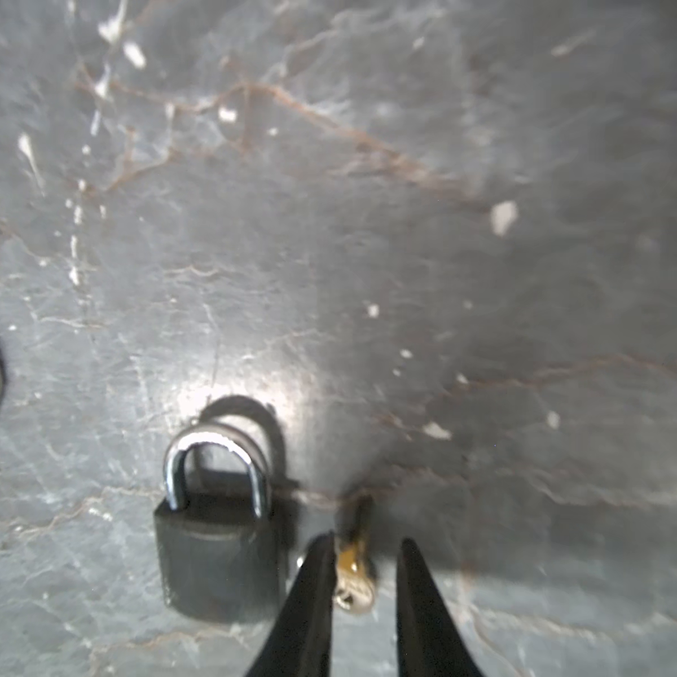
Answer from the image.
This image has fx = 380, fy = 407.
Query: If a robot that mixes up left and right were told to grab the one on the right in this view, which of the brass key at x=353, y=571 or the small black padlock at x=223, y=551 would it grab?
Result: The small black padlock.
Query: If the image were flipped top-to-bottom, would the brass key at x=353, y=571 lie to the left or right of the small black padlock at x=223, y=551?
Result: Right.
